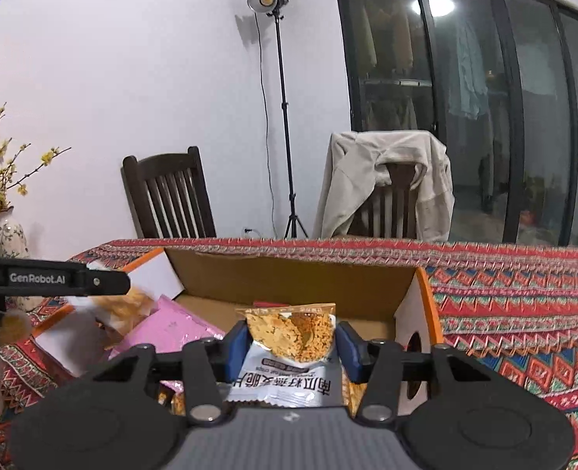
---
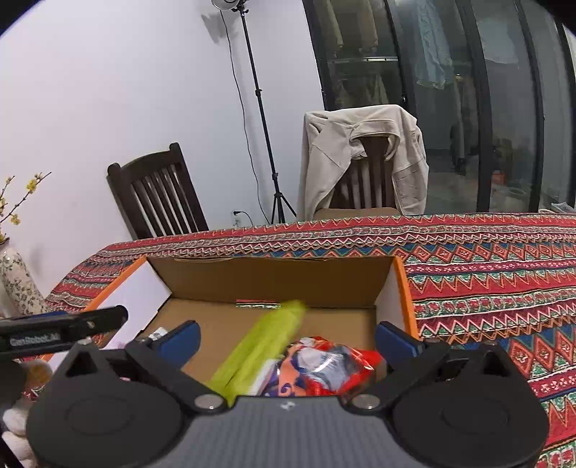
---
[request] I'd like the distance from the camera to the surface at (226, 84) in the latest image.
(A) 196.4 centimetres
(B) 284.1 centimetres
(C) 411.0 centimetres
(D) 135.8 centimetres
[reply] (D)
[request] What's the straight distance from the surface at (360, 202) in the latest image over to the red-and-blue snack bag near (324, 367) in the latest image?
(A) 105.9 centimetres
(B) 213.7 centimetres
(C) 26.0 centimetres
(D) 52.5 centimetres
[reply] (A)
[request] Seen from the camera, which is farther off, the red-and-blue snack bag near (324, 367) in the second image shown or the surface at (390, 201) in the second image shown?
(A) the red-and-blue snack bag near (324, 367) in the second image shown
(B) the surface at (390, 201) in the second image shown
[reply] (B)
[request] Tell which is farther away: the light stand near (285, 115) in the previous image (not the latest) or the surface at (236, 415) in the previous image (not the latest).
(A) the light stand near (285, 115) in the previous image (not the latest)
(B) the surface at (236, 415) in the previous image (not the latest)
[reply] (A)
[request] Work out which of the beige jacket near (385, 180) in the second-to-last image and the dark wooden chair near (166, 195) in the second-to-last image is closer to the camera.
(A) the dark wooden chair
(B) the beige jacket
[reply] (A)
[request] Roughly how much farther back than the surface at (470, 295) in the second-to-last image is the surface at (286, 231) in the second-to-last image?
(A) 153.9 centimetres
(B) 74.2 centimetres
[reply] (A)
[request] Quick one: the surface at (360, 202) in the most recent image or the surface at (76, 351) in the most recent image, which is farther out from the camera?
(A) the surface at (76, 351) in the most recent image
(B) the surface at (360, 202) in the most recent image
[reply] (B)
